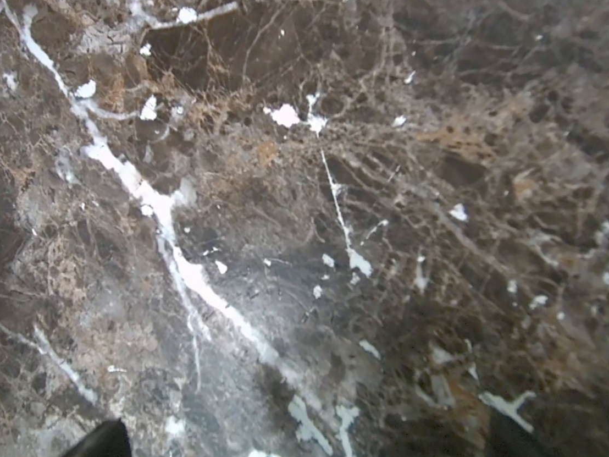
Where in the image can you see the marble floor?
(349,187)

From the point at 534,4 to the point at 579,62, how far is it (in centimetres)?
2.1

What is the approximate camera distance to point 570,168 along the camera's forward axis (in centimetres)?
10.3

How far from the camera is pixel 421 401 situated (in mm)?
112

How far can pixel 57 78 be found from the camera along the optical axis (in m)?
0.18

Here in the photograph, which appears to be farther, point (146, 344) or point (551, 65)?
point (146, 344)

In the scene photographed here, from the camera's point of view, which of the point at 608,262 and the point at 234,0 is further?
the point at 234,0

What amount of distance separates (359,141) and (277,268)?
50 mm

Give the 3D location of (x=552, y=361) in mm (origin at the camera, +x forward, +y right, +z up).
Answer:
(101, 68, -34)

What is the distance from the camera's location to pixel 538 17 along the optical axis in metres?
0.11

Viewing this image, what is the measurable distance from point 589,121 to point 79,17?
0.21 meters

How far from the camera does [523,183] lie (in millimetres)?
107

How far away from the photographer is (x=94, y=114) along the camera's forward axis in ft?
0.55

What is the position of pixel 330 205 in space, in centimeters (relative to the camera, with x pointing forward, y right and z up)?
(12.6, 0.9, 0.7)

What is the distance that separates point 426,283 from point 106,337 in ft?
0.43

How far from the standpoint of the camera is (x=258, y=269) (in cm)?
13.4

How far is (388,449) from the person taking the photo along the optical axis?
4.49 inches

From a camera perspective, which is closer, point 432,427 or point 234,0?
point 432,427
